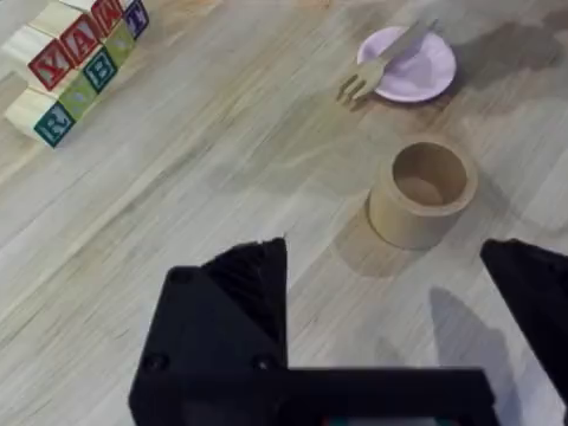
The fork at [381, 63] lies at roughly 345 millimeters from the camera.
Pixel [369, 221] lies at roughly 309 millimeters from the camera.
The pink plate at [415, 71] lies at roughly 356 millimeters from the camera.
Pixel [31, 166] lies at roughly 344 millimeters from the camera.
